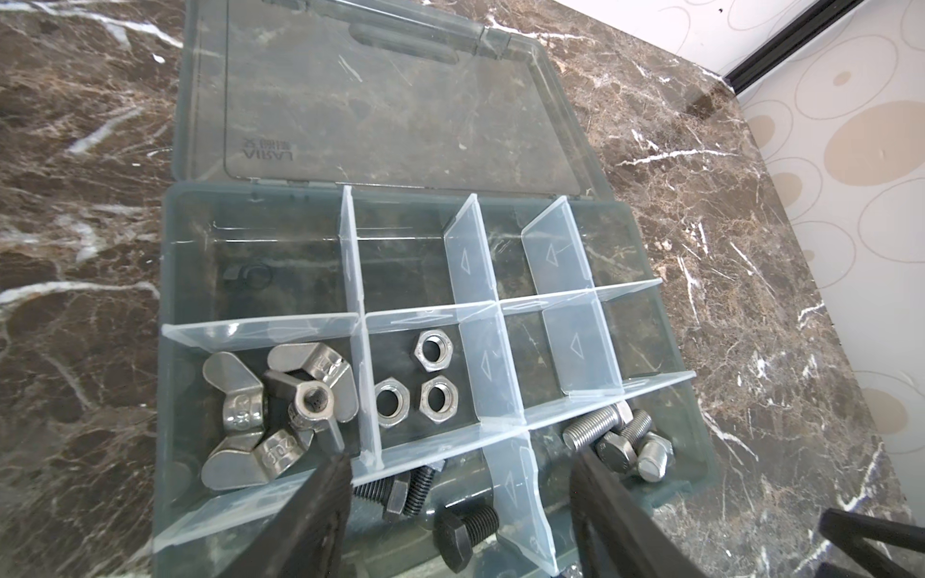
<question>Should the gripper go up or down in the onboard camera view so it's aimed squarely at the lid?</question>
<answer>Go up to aim at the lid.</answer>
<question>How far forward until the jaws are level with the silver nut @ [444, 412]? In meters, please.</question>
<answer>0.082 m or so.</answer>
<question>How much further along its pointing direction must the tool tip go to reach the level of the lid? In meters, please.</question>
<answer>0.243 m.</answer>
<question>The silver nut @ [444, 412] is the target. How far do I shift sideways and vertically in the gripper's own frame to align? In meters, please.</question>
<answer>Move the gripper 0.007 m left and 0.062 m down.</answer>
